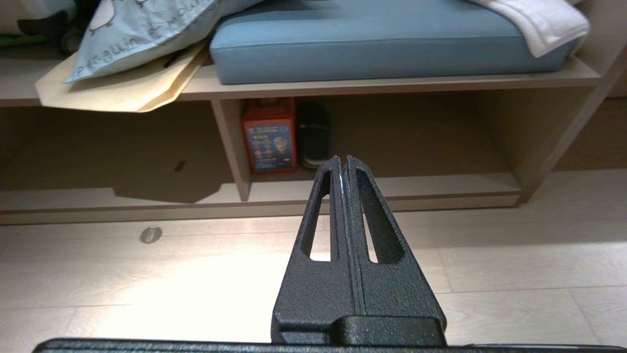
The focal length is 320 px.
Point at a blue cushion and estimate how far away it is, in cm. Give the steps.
Position in the image: (295, 39)
Opposite edges: (211, 43), (520, 32)
Size in pixels = sqrt((520 - 211)**2 + (43 - 32)**2) = 309 px
Real size ~ 58.1 cm
Distance = focal length * real size / size in pixels = 320 * 58.1 / 309 = 60.2 cm
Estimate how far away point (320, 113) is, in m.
1.046
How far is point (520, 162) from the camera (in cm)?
88.9
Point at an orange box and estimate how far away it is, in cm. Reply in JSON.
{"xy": [268, 118], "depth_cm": 83.0}
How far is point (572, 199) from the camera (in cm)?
95.3
